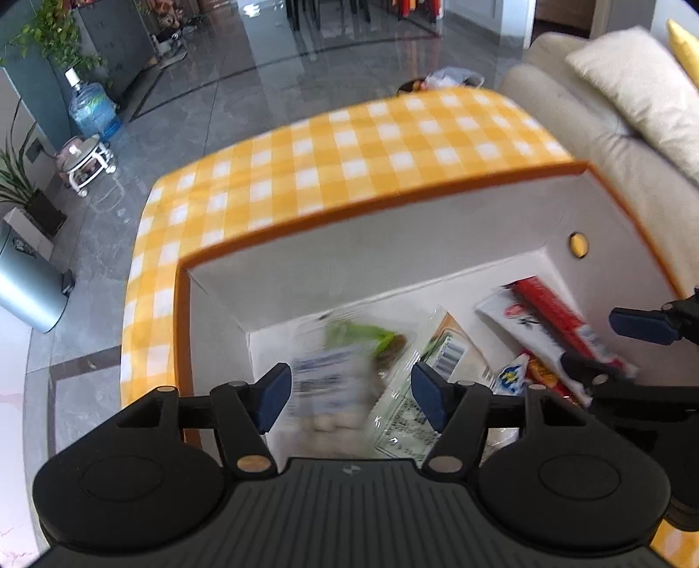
depth of the surface at (314, 355)
Give it in meters. Use a full sentence.
The photo places the surface at (314, 355) at a depth of 0.233 m.
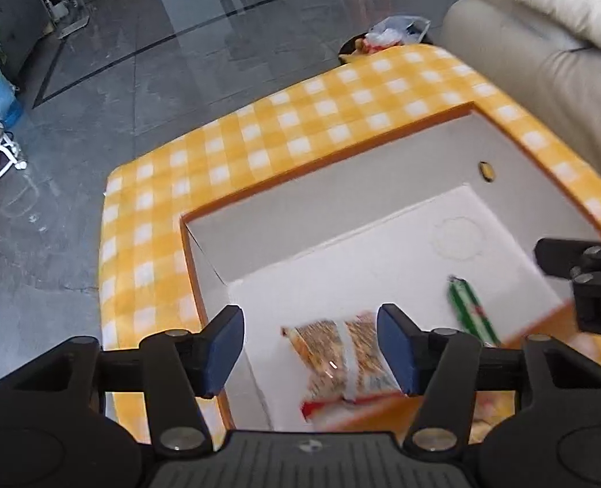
depth of the surface at (214, 205)
Give it in meters. Use a full sentence.
The photo places the surface at (214, 205) at a depth of 0.362 m.
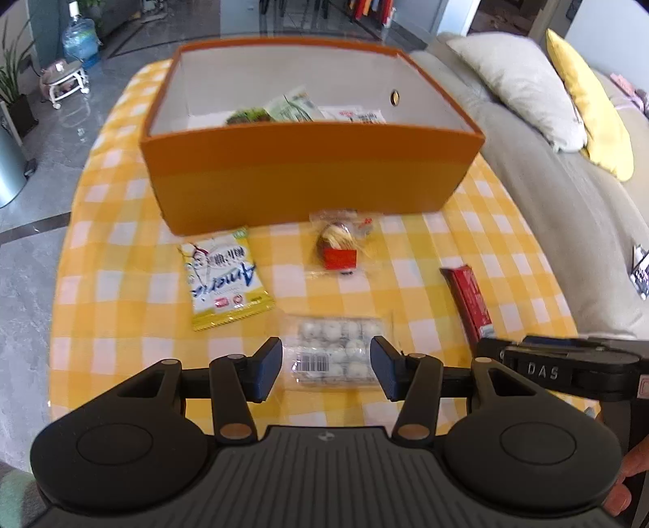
depth of the surface at (98, 224)
Give it in meters. Use a full sentence.
The photo places the surface at (98, 224) at a depth of 0.252 m.
